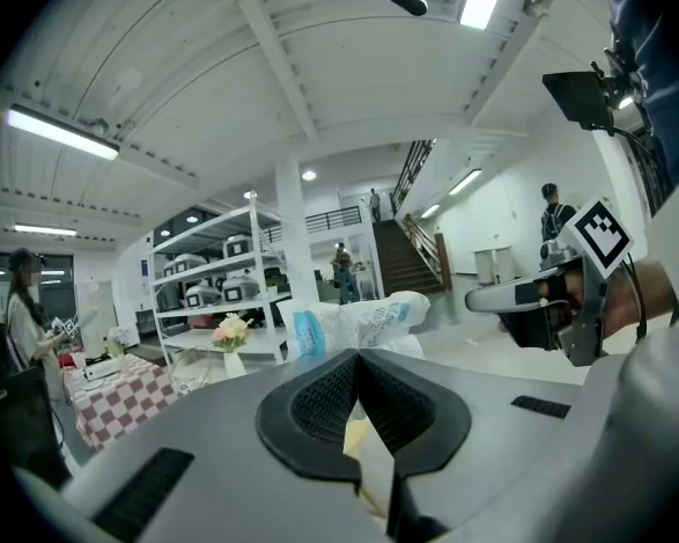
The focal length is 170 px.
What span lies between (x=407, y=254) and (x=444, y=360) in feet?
12.427

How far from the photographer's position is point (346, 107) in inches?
58.06

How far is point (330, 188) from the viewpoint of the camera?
763.1 cm

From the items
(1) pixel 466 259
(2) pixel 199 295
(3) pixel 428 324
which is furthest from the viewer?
(1) pixel 466 259

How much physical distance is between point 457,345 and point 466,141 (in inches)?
120.80

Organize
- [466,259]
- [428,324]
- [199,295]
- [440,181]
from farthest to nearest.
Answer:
[466,259]
[440,181]
[428,324]
[199,295]

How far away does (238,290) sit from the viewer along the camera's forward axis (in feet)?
5.483

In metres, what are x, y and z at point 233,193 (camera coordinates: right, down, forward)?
(-4.003, -2.842, 5.692)

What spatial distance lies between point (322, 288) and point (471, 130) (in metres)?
2.931

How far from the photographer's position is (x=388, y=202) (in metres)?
7.460

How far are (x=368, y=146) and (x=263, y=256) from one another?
174.4cm

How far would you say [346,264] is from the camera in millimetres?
4238

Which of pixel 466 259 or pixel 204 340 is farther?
pixel 466 259

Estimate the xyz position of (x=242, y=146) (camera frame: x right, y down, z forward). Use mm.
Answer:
(-1249, -1552, 1770)

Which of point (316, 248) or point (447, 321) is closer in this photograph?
point (447, 321)

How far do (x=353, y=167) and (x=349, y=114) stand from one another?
5.598 m

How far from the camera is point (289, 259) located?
187.8 centimetres

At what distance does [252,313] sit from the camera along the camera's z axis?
2.556 meters

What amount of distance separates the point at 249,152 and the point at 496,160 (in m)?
4.391

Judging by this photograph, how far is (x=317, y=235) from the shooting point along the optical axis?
303.23 inches

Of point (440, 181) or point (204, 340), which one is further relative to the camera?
point (440, 181)

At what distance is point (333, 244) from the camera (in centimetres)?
814.3

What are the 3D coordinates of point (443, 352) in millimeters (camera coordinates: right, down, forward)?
(1166, 937, 1701)
